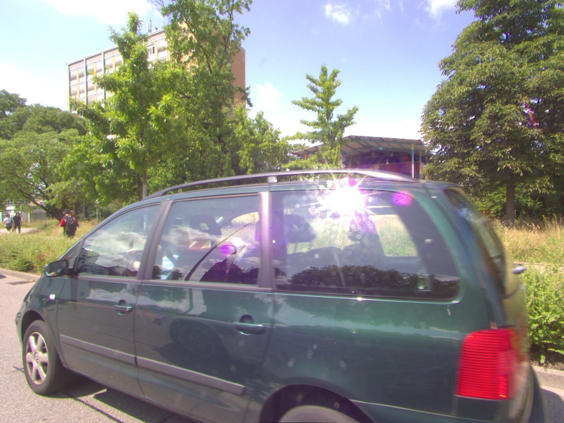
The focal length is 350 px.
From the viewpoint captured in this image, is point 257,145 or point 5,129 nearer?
point 257,145

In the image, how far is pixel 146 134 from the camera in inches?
336

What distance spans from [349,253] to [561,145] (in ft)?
43.4

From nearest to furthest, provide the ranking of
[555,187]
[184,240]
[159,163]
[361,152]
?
[184,240] → [159,163] → [555,187] → [361,152]

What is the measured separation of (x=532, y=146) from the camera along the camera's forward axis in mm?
12725

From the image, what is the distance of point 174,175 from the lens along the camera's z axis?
20.2 m

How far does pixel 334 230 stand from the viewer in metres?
1.70

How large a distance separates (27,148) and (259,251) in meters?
31.4

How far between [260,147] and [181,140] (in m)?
11.2

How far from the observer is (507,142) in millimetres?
12004

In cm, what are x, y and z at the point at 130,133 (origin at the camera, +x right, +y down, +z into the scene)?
(-335, -165, 780)

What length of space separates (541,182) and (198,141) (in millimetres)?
11495

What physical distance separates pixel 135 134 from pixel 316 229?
280 inches

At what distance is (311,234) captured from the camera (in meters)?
1.89

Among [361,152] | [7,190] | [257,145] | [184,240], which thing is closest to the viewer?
[184,240]

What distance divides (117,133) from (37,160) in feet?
94.7

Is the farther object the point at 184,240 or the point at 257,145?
the point at 257,145

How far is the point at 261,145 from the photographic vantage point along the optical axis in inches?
672

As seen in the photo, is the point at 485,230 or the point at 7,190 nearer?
the point at 485,230

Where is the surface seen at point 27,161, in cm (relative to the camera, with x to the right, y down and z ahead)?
(-1921, -364, 2690)

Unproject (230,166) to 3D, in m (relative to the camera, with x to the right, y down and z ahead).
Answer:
(-2.83, -2.35, 19.10)

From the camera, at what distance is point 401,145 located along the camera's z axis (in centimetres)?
4349

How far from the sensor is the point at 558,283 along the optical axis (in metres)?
4.13
